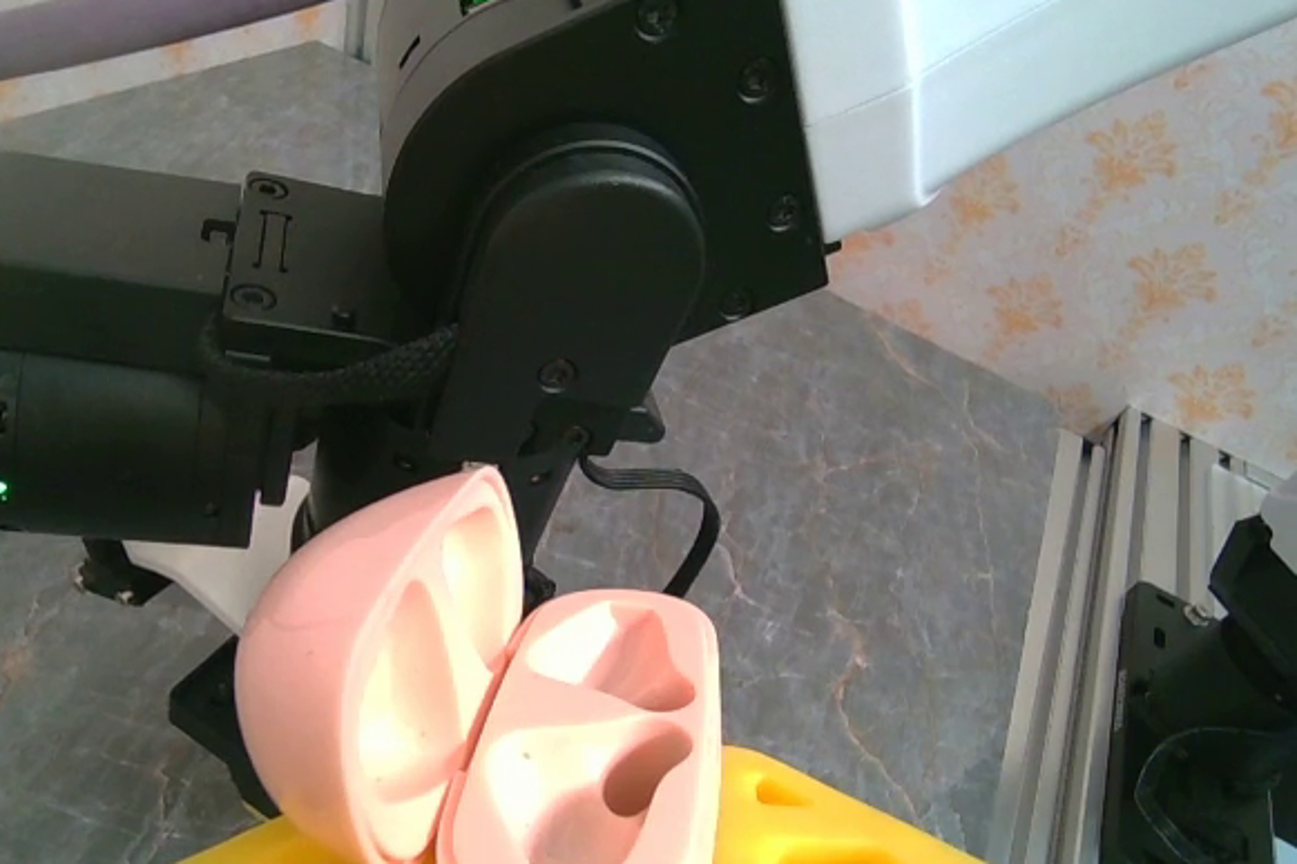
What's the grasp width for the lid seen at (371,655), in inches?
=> roughly 0.9 inches
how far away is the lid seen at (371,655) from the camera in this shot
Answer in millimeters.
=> The camera is 65 millimeters from the lid seen at (371,655).
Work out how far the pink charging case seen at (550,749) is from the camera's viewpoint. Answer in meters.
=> Somewhere near 0.072 meters.
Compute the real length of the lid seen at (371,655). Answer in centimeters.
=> Roughly 3.2 centimeters at its longest.
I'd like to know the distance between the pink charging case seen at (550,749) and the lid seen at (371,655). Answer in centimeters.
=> Around 1.8 centimeters, point to point.
